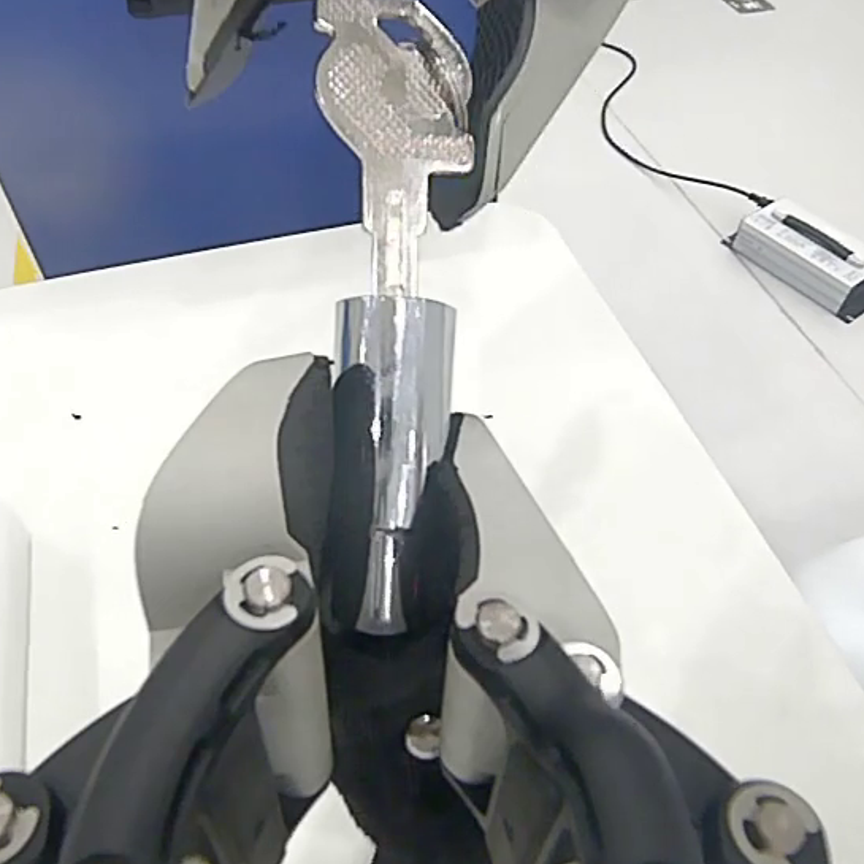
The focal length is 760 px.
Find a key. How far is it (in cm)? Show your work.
Position in the image: (398, 100)
Opposite edges: (345, 142), (472, 136)
Size in the image = sqrt((472 - 345)**2 + (142 - 136)**2) = 127 px
Physical size ~ 2.2 cm
Distance = focal length * physical size / size in the image = 760 * 2.2 / 127 = 13.2 cm
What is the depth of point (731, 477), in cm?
118.5
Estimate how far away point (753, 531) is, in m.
0.409
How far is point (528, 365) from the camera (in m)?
0.494
